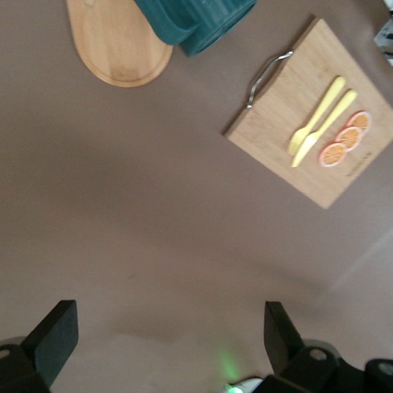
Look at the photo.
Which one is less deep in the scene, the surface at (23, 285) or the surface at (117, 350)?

the surface at (23, 285)

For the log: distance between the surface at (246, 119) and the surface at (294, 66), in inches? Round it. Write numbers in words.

five inches

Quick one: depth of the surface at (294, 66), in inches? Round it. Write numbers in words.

twenty-one inches

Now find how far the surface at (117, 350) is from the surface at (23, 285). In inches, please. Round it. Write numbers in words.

thirteen inches

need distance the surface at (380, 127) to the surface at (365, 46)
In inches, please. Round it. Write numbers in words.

seven inches

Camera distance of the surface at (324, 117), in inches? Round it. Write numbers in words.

twenty-four inches

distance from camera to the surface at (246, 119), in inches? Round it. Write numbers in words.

twenty-two inches

